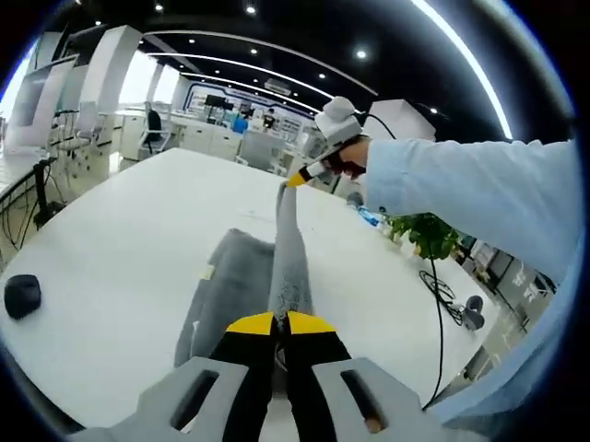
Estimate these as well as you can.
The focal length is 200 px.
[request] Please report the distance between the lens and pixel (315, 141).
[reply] Maybe 362.5 cm.
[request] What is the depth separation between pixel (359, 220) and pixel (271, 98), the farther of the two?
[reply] Pixel (271, 98) sits 463.3 cm further back.
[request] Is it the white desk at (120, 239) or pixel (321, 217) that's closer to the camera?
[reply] The white desk at (120, 239) is nearer.
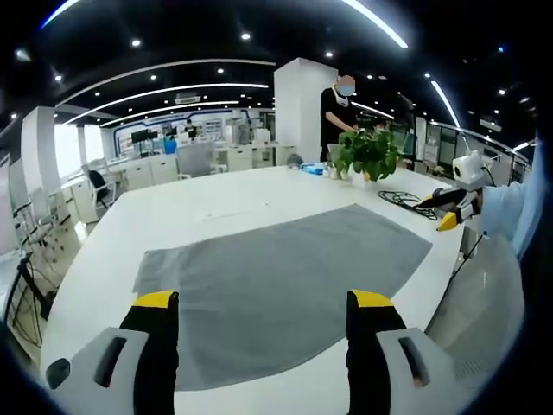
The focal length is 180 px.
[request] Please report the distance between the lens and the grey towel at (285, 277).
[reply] Maybe 32.9 cm.
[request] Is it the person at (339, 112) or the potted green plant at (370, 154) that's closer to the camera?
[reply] The potted green plant is nearer.
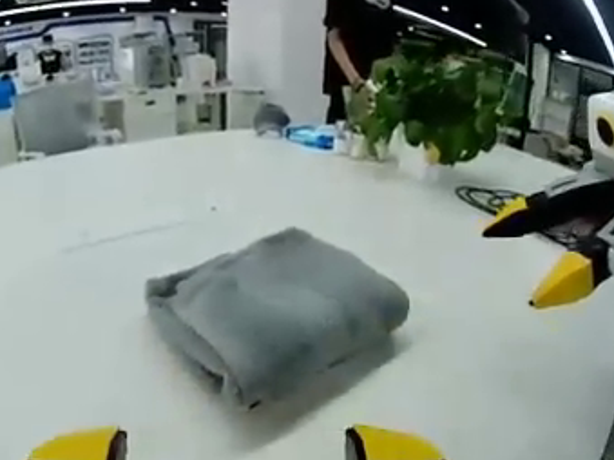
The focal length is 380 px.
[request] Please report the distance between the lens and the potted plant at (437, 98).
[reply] Maybe 78.8 cm.
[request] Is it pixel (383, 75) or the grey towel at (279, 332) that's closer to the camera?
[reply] The grey towel at (279, 332) is nearer.
